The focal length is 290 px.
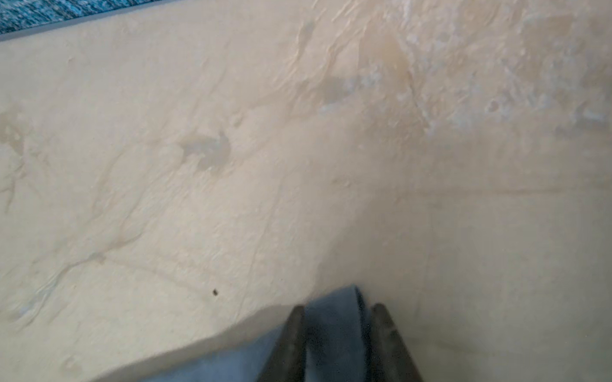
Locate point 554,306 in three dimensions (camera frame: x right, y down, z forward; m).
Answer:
(0.079, 0.034, 0.086)

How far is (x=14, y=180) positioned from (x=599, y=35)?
250mm

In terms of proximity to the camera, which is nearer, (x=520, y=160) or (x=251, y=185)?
(x=520, y=160)

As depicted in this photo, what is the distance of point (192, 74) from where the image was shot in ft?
0.43

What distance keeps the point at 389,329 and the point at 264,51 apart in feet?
0.36

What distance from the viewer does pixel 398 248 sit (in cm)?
10.1

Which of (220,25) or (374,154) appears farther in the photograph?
(220,25)

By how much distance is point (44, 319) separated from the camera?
0.453ft

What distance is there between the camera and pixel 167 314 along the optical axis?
0.403ft

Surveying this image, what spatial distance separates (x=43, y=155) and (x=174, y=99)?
0.225 ft

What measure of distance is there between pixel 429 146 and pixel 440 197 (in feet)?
0.06

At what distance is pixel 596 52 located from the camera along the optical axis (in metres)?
0.09

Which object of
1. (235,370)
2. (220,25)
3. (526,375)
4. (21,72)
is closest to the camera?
(526,375)

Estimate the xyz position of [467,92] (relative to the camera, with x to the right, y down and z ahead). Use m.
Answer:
(0.060, -0.034, 0.099)

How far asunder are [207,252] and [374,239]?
0.07 m

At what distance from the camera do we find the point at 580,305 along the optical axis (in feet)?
0.28

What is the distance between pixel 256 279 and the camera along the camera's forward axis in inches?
4.50

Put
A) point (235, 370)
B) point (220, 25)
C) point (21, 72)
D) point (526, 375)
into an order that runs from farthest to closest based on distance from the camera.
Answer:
point (21, 72), point (220, 25), point (235, 370), point (526, 375)

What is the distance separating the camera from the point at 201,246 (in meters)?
0.12

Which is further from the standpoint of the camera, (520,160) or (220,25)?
(220,25)

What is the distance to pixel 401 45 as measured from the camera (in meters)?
0.11

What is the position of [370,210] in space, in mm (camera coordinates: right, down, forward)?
(24, 6, 105)
